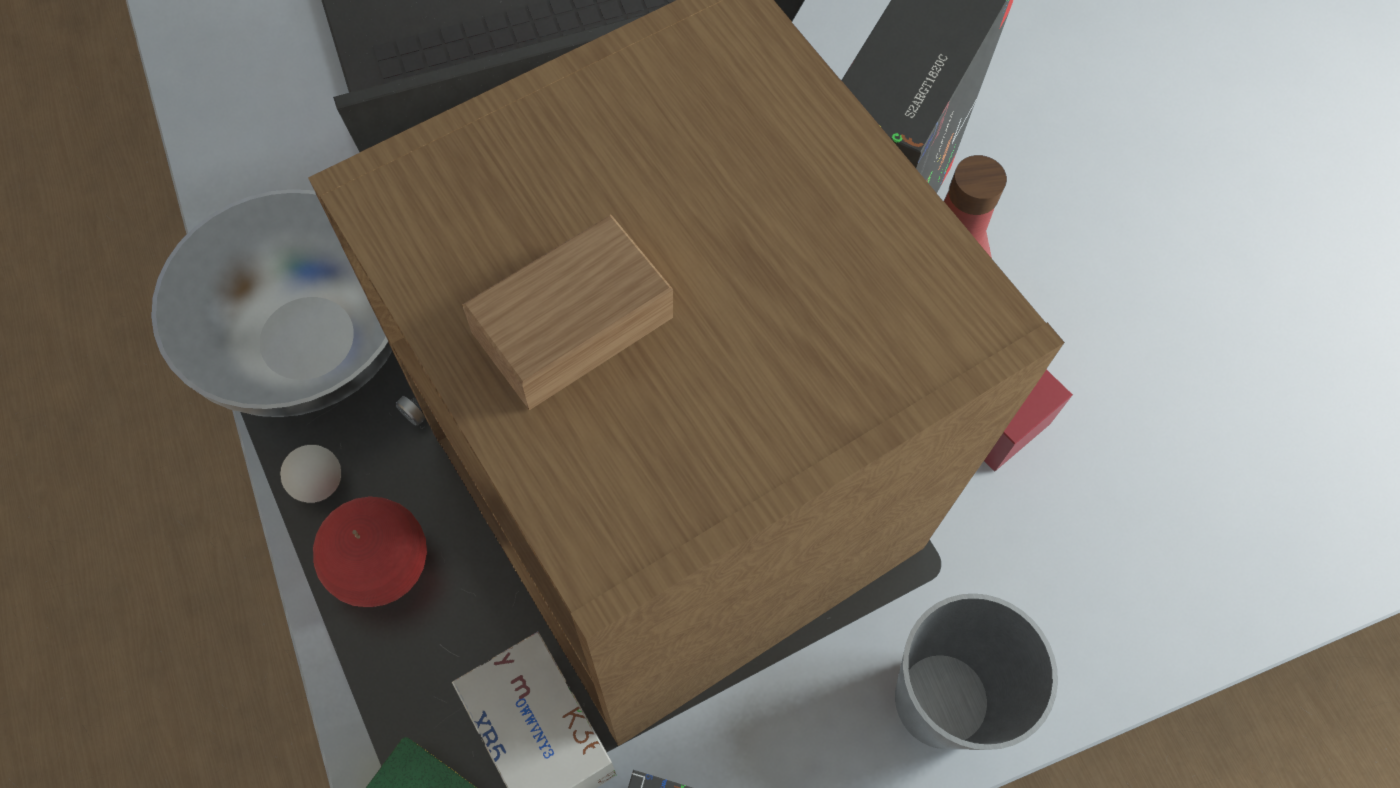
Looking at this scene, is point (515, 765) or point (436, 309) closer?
point (436, 309)

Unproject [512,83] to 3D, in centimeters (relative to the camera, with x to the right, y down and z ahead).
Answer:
(-9.2, -15.3, 57.9)

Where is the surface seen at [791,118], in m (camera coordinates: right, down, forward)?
(0.045, -0.135, 0.575)

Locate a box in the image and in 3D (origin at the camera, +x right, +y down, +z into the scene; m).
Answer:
(533, 721), at (-0.099, 0.195, 0.701)

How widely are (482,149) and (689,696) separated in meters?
0.38

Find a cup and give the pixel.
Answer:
(975, 675)

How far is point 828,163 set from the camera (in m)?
0.56

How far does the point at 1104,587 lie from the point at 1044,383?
0.15 metres

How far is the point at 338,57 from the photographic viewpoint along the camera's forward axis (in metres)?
0.97

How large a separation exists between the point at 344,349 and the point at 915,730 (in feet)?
1.59

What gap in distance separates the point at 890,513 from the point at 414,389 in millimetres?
317

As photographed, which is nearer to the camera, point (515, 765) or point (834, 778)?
point (515, 765)

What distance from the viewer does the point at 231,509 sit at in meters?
1.55

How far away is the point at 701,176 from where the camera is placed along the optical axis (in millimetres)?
560

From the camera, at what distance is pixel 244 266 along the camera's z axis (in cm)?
87.3

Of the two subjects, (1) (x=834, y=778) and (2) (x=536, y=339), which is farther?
(1) (x=834, y=778)

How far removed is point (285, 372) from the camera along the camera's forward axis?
86.2 centimetres

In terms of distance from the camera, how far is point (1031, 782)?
1.43 metres

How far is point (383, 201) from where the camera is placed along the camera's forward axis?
550mm
